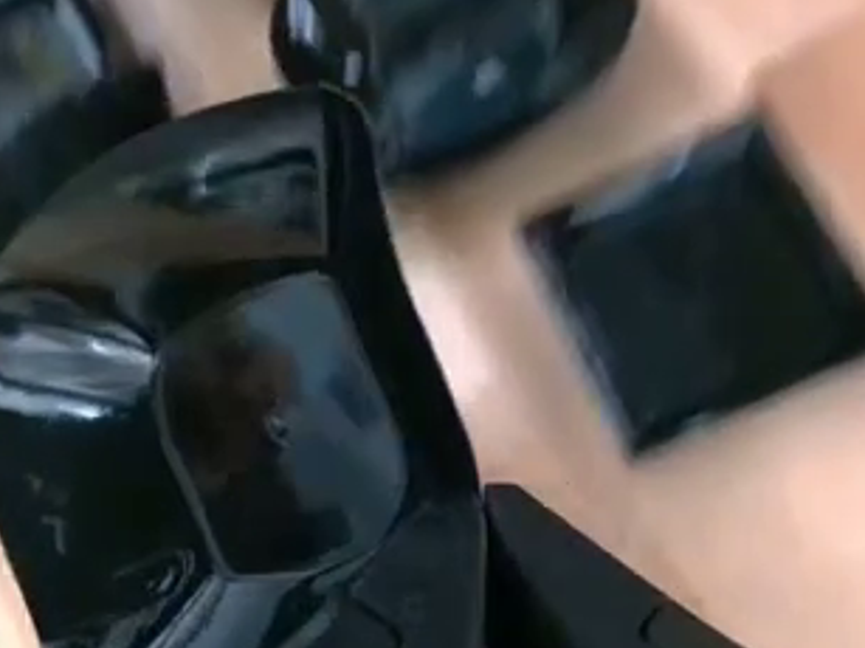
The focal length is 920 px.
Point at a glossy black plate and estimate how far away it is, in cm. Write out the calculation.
Location: (714, 300)
Edges: (579, 342), (821, 228)
Apparent size = sqrt((821 - 579)^2 + (342 - 228)^2) = 268 px
Real size: about 5.9 cm
Depth = focal length * real size / apparent size = 920 * 5.9 / 268 = 20.3 cm
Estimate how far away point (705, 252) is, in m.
0.208
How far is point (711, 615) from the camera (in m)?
0.193
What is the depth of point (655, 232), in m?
0.213
